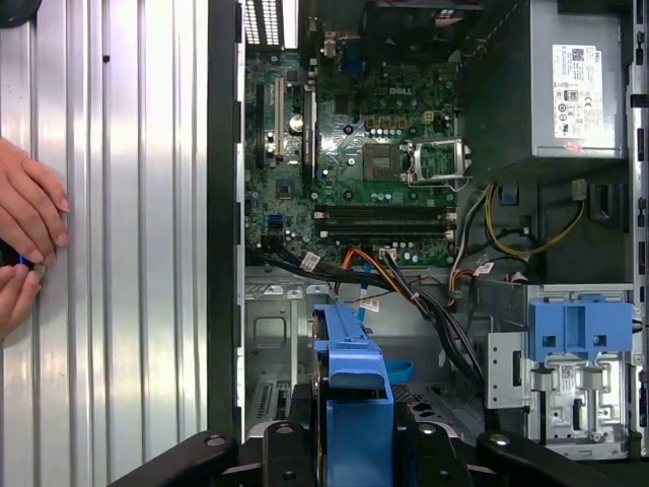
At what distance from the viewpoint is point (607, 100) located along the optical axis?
332mm

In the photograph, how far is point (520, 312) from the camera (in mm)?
334

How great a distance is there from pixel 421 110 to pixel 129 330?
0.424 metres

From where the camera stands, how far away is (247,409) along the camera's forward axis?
0.387 meters

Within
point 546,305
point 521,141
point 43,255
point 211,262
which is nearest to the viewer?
point 211,262

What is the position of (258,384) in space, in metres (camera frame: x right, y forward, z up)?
(-0.074, 0.462, -0.155)

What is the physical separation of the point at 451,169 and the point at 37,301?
501 millimetres

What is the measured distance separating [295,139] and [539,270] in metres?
0.321

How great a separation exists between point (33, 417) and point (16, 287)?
0.513 ft

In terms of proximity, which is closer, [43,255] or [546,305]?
[546,305]

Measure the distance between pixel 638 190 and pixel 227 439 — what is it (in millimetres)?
370

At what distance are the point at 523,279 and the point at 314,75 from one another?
296 mm

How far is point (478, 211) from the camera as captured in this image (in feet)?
1.542

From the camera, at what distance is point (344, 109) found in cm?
46.2

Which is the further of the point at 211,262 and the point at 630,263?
the point at 630,263

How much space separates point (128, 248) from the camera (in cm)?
46.1

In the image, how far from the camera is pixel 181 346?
46.2 cm

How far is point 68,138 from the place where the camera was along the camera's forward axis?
45.9cm

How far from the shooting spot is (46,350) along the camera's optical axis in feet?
1.487

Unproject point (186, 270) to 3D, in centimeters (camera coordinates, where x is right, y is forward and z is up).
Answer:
(-15.8, 46.4, -2.4)

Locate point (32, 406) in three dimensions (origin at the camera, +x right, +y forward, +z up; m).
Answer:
(-0.329, 0.451, -0.178)

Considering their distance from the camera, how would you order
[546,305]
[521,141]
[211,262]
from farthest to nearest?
[521,141] > [546,305] > [211,262]

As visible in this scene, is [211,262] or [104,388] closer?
[211,262]
